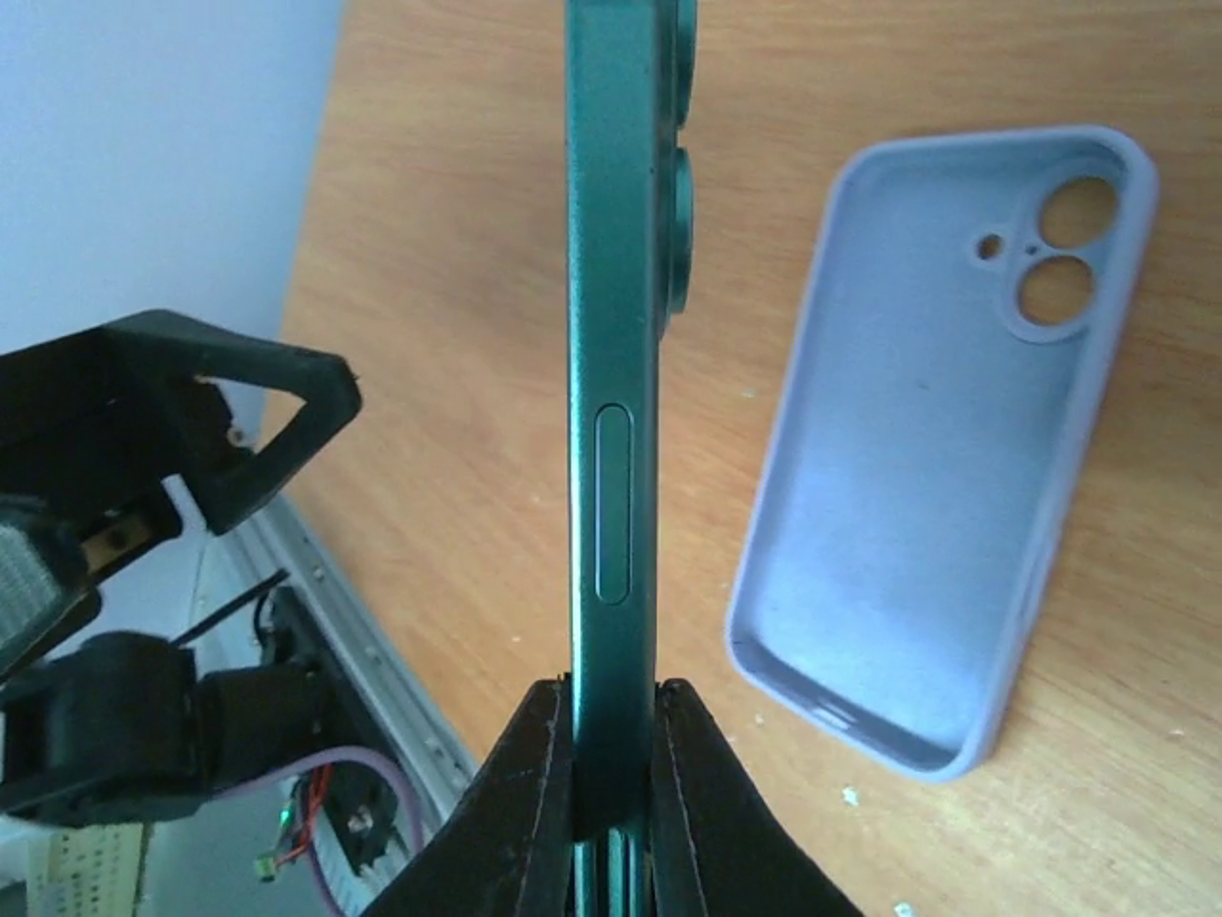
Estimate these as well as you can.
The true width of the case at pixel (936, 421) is 7.6 cm.
